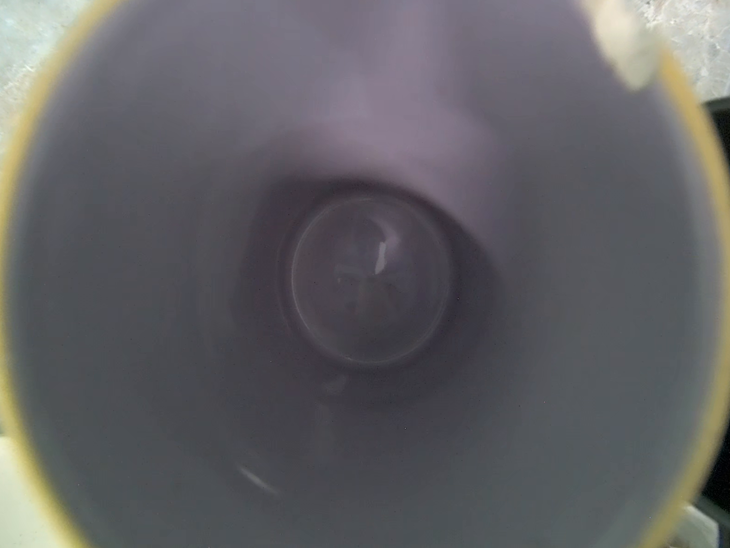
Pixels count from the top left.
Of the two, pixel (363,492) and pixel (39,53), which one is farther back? pixel (39,53)
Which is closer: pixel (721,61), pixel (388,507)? pixel (388,507)
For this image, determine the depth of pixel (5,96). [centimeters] roughly 16.8 cm
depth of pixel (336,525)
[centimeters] roughly 6.4 cm
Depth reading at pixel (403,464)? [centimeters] roughly 6.9 cm
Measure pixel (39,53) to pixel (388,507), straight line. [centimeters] roughly 26.4 cm
